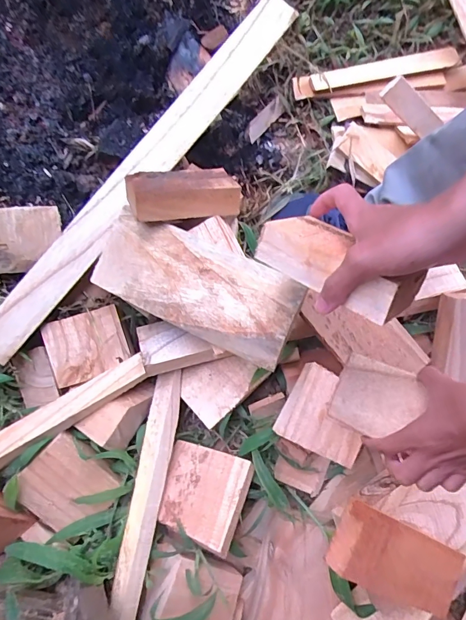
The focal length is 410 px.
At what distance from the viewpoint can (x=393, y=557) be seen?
491mm

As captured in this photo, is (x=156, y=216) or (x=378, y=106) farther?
(x=378, y=106)

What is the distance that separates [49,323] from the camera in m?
0.57

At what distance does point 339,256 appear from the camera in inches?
13.98

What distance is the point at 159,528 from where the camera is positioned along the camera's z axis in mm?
577

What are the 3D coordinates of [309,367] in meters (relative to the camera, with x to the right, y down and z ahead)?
(0.109, 0.083, 0.588)

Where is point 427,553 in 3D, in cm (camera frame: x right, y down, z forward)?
(24.3, 30.5, 51.1)

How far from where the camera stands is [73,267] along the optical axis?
0.57 m

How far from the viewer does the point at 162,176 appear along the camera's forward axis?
1.786 ft

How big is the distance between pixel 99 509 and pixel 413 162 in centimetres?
61.8

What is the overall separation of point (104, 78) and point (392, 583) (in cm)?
80.5

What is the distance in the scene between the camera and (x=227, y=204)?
0.54 metres

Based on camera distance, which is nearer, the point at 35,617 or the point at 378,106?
the point at 35,617

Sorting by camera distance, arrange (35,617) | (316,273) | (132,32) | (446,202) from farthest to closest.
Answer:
(132,32) → (35,617) → (316,273) → (446,202)

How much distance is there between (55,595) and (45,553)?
0.245 ft

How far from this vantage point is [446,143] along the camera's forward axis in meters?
0.46

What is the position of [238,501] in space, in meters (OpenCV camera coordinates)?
(0.008, 0.257, 0.547)

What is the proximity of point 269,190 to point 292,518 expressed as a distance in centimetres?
50.4

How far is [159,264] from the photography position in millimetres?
532

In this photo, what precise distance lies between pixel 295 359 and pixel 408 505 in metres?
0.25

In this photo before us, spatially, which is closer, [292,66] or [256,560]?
[256,560]

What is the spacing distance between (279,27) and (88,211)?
40.2cm

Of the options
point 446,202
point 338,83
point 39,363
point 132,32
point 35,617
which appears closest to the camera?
point 446,202
